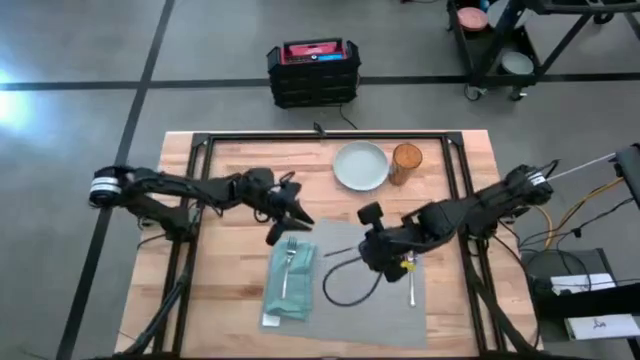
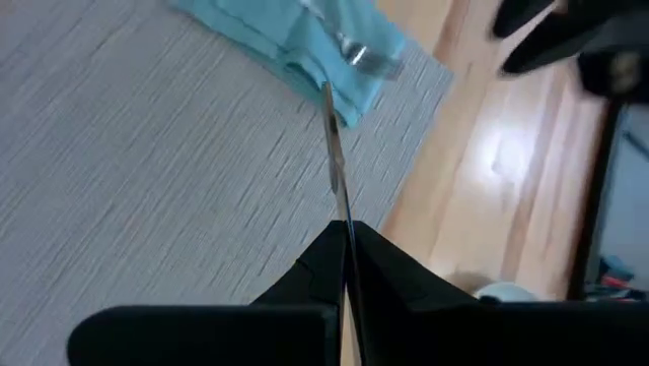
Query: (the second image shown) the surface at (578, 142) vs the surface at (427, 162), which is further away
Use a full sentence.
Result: Between the surface at (578, 142) and the surface at (427, 162), the more distant from the lens is the surface at (578, 142).
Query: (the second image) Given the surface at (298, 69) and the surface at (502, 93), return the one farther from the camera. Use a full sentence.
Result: Of the surface at (298, 69) and the surface at (502, 93), the one farther from the camera is the surface at (502, 93).
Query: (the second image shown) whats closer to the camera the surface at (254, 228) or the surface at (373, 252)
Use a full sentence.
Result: Comparing the surface at (254, 228) with the surface at (373, 252), the nearer to the camera is the surface at (373, 252).
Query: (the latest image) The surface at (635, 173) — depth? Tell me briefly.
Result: The depth of the surface at (635, 173) is 545 mm.
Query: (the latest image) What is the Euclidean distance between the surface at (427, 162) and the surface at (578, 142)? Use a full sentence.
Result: A string stretched from the surface at (427, 162) to the surface at (578, 142) would measure 320 mm.
